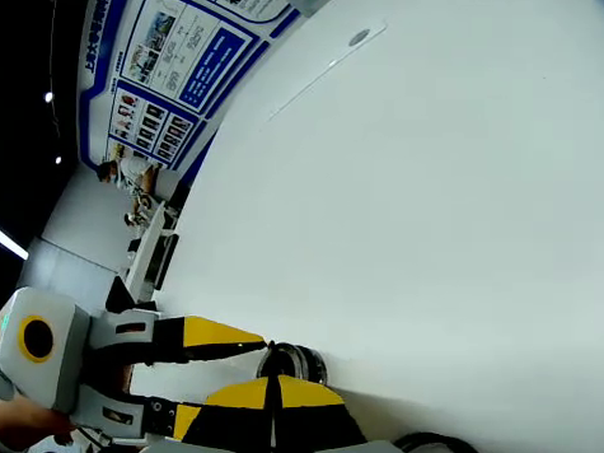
Which is the more distant of the surface at (185,50) and the surface at (424,395)? Answer: surface at (185,50)
Which is the more distant of the surface at (172,406) and the surface at (178,138)? Answer: surface at (178,138)
Which is the more distant of the surface at (431,411) and the surface at (393,367)? Answer: surface at (393,367)
Please tell me the depth of the surface at (139,85) as seen from the camera. I need it in mm. Roughly is fine. Leave out the unit. Answer: 2104
What's the distance between the surface at (172,406) and the surface at (431,411) (mm)? Roughly is fine. Leave out the unit. Answer: 127
